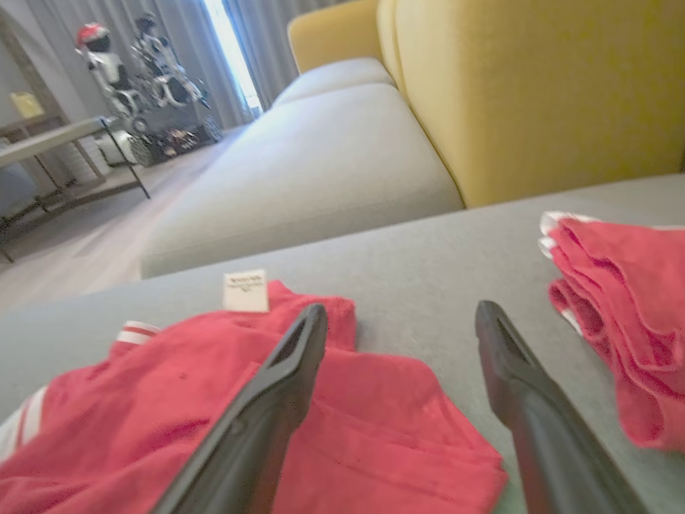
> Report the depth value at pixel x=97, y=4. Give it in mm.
3375 mm
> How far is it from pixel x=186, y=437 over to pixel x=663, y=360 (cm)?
21.2 cm
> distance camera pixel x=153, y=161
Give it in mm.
3223 mm
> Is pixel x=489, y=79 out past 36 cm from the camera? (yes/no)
yes
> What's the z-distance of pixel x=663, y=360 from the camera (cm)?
13.7 cm
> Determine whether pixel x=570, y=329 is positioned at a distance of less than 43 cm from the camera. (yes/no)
yes
